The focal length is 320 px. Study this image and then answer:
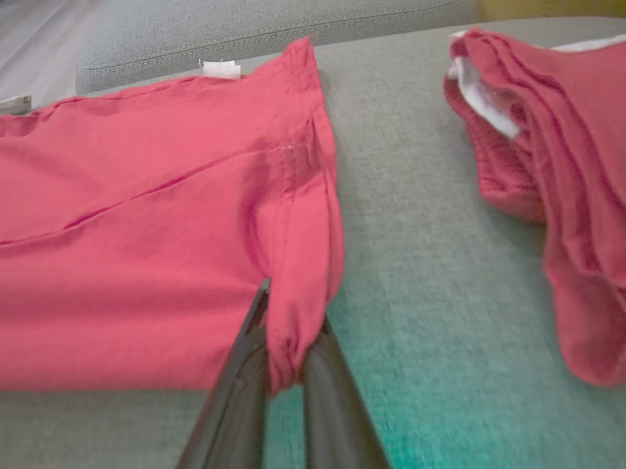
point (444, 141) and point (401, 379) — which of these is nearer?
point (401, 379)

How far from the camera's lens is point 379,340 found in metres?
0.109

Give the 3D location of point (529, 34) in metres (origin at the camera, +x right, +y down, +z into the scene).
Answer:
(0.169, -0.157, 0.272)

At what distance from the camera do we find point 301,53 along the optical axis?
21.8cm

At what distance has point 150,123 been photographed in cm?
19.4

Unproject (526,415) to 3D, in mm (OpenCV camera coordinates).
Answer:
(63, 54, 95)

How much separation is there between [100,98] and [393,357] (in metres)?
0.252

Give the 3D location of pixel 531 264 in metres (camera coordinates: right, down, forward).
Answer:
(0.080, 0.011, 0.124)

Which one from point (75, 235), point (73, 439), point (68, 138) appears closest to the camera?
point (73, 439)

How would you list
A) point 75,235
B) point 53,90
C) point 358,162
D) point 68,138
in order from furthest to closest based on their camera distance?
point 53,90 → point 68,138 → point 358,162 → point 75,235

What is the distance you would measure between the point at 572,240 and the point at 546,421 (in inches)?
2.11

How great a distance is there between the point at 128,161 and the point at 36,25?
235.1cm

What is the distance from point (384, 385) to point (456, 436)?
0.078 feet

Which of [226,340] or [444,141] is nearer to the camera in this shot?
[226,340]

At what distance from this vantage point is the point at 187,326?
0.105 meters

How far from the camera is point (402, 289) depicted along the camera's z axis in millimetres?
120

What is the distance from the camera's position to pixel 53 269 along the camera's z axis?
0.116 metres

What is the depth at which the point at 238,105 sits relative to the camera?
19.7 centimetres

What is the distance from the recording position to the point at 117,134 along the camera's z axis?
18.9 centimetres

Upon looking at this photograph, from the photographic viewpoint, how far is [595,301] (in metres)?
0.095

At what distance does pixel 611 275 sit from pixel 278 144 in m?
0.124

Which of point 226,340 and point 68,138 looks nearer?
point 226,340

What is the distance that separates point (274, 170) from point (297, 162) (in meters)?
0.011
